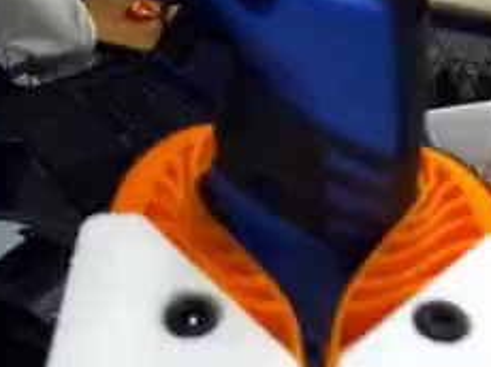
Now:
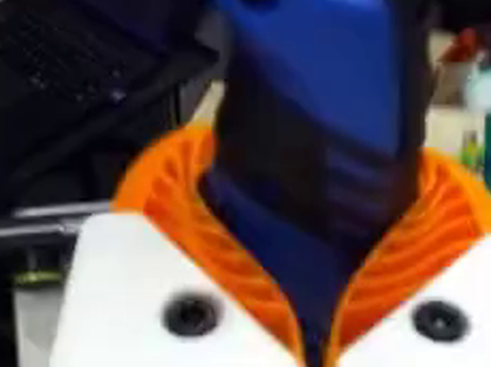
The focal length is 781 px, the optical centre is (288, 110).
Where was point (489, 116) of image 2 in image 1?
out of view
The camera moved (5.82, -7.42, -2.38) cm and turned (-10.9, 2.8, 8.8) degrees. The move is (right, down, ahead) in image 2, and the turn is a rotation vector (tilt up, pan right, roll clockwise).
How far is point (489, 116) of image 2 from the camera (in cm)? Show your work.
In image 1: out of view, so can't triangulate
Estimated depth ≈ 87.1 cm
